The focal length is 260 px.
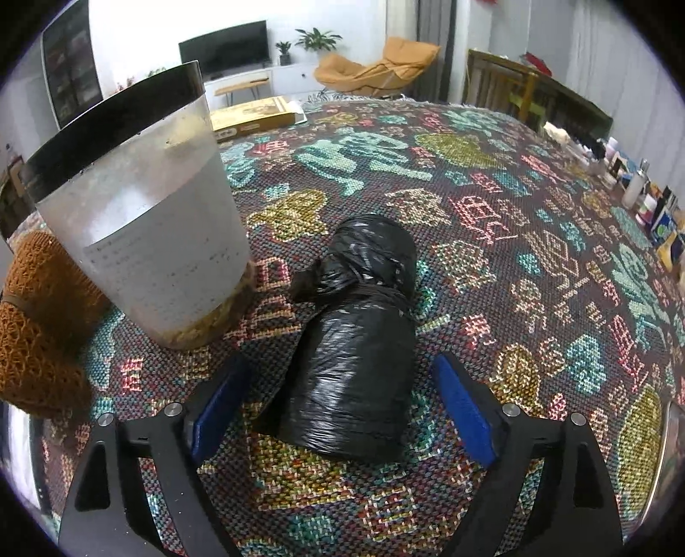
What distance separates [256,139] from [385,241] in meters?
0.28

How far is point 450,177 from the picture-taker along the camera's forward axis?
233 millimetres

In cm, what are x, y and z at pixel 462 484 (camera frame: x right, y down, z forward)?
(5.5, 8.9, 8.3)

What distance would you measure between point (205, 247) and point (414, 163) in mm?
228

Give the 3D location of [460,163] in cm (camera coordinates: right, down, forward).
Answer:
(13.6, -13.5, 25.2)

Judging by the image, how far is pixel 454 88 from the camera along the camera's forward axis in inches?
70.92

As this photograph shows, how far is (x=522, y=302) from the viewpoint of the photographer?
0.14 metres

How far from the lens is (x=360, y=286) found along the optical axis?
11.2cm

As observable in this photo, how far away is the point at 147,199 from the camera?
6.8 cm

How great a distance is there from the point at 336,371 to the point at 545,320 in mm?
145

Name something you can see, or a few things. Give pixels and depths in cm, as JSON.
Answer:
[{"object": "frosted bin", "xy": [141, 223], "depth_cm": 7.0}, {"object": "black roll", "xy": [355, 343], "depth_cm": 9.4}, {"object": "cloth", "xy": [492, 240], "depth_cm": 17.7}]

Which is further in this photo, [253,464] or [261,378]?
[261,378]

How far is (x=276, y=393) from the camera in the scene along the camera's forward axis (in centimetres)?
11.4

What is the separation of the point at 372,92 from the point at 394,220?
1.85 meters

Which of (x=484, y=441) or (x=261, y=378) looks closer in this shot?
(x=484, y=441)

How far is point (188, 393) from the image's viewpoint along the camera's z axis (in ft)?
0.38

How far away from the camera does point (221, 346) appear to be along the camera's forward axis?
5.18 inches

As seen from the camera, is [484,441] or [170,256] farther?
[170,256]
